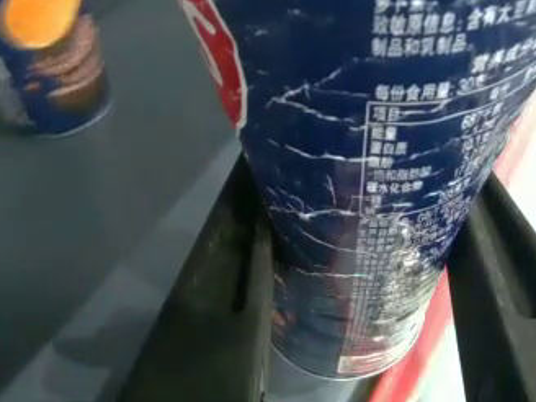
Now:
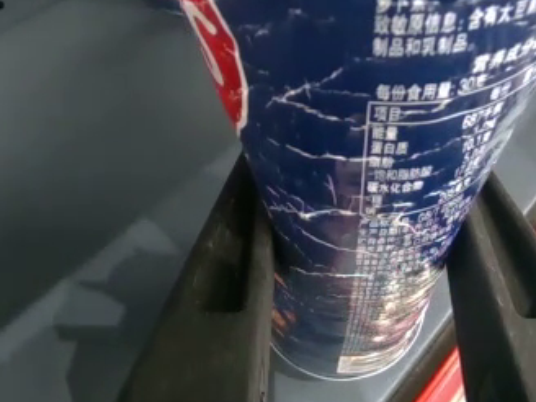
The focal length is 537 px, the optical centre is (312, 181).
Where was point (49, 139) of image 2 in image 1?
out of view
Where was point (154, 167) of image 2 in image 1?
[25, 327]
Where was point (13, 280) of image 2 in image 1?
out of view
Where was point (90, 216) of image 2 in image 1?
out of view
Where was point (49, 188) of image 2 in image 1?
out of view
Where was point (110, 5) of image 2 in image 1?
out of view
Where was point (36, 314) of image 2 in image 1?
out of view
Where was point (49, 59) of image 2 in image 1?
out of view
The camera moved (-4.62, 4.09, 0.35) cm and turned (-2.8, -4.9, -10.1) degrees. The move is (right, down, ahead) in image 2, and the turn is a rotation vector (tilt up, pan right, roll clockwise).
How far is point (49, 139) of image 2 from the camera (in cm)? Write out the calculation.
Same point in image 1: out of view, so can't triangulate
Estimated depth ≈ 26.6 cm
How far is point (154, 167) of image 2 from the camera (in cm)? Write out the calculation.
Same point in image 1: (25, 327)
Lens distortion: small
Without the rotation = (25, 327) rotated by (2.8, 4.9, 10.1) degrees = (66, 248)
Parallax in x = 66 − 154 = -88 px
Pixels from centre = 66 − 312 = -246 px
Depth = (focal length × move right − pixels from centre × move ahead) / parallax = (537 × (-4.62) − (-246) × 0.35) / (-88) = (-2480.94 − (-86.1)) / (-88) = -2394.84 / (-88) = 27.2 cm
